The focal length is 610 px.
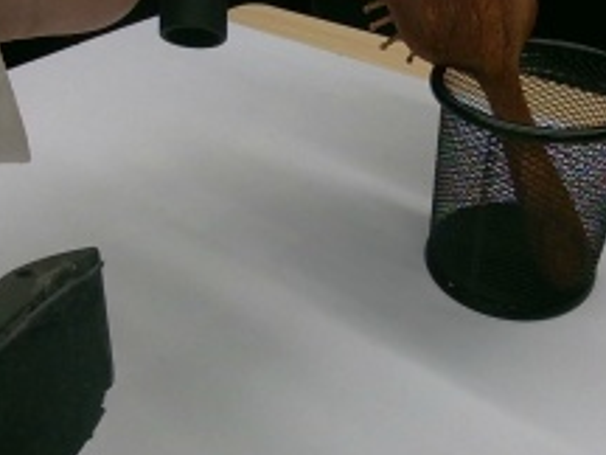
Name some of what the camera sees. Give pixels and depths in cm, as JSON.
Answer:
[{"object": "cup", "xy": [531, 178], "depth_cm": 22.5}]

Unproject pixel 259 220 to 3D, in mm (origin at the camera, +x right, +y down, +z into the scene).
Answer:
(-23, -4, 339)

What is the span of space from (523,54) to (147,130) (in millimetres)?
255

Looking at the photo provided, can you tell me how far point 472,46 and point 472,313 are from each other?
0.385 feet

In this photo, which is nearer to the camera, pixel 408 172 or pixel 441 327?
pixel 441 327

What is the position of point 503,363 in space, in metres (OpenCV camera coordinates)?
(0.085, 0.057, 0.252)

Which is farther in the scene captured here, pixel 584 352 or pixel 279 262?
pixel 279 262

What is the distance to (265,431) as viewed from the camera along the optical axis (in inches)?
9.25

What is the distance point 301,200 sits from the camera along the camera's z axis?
35.1cm

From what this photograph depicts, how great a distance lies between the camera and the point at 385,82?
463 millimetres

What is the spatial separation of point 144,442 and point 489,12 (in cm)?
21.7

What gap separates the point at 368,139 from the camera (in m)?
0.400

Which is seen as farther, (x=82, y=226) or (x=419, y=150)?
(x=419, y=150)

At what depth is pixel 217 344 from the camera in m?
0.271

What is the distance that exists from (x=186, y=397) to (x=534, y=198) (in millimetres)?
159

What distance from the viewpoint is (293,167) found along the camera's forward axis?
37.9 centimetres

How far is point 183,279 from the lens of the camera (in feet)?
1.000

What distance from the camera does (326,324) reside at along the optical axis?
27.6cm
